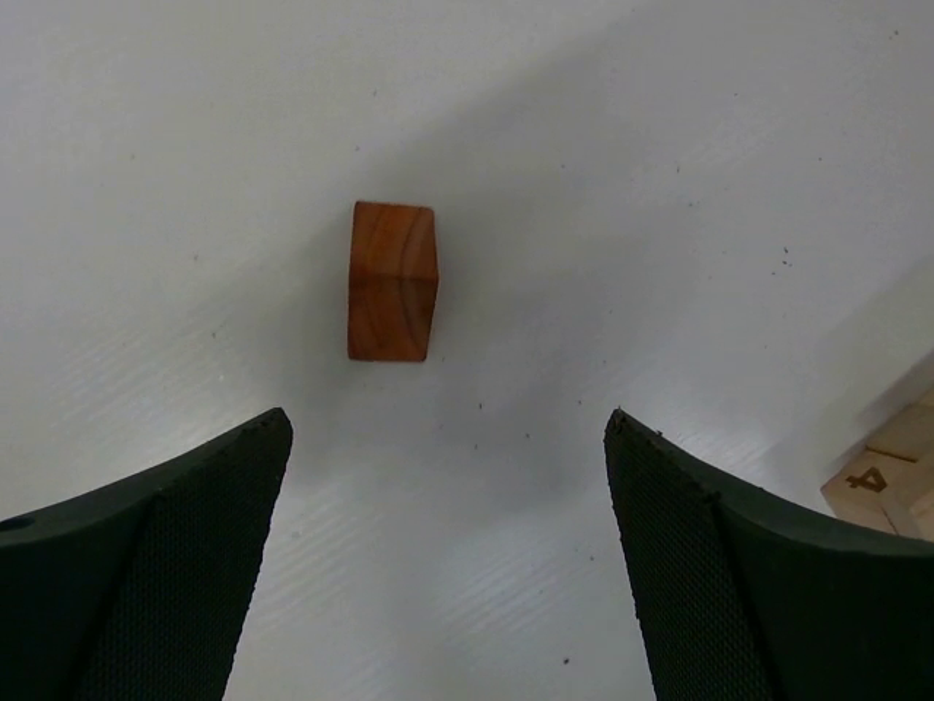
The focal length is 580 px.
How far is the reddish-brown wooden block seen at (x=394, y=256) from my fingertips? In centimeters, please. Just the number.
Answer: 7.0
